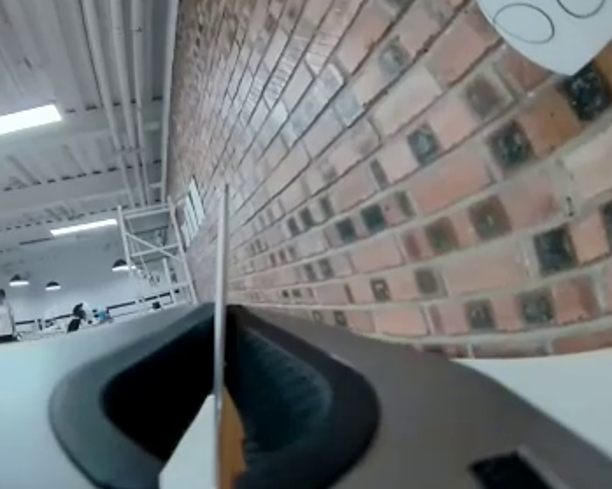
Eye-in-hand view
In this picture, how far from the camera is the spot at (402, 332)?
49.6 cm
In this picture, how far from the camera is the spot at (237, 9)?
54.1 cm
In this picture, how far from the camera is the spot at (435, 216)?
37.7 cm
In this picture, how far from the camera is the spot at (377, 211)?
45.9 cm
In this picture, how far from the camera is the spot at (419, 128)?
34.3 cm
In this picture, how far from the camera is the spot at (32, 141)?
151.4 cm
